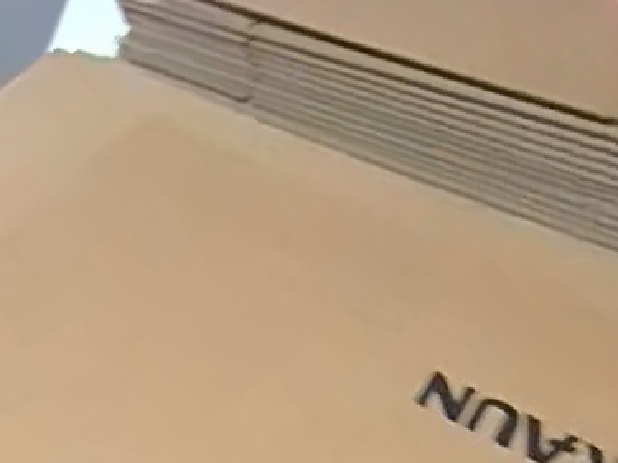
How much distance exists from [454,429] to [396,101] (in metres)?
0.531

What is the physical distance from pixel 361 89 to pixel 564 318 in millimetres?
368

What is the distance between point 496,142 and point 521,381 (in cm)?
28.3

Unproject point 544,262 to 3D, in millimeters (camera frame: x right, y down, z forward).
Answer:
(209, 28, 832)

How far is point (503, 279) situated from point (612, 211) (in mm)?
171

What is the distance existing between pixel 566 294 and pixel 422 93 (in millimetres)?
302

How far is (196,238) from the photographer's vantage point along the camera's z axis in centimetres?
78.1

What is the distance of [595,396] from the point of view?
80.3 centimetres

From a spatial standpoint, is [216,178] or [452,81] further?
[452,81]

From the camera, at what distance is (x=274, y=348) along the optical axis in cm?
76.8

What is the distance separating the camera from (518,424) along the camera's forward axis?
0.584 metres

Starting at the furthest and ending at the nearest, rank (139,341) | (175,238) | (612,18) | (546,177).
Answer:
(612,18) → (546,177) → (175,238) → (139,341)

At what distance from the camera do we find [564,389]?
2.666 feet

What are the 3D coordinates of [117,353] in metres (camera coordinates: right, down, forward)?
(-0.135, 0.086, 0.672)

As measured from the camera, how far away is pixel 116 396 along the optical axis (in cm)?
65.2

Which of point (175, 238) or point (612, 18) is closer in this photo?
point (175, 238)

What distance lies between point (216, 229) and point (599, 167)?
39.1 centimetres

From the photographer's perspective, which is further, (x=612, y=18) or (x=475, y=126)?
(x=612, y=18)

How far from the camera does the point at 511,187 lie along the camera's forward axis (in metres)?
0.997

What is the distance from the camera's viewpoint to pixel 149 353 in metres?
0.688

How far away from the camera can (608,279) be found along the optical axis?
2.666ft

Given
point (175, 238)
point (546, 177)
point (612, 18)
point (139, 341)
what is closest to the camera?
point (139, 341)

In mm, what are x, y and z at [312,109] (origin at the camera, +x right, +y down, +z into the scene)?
(4, -139, 1086)
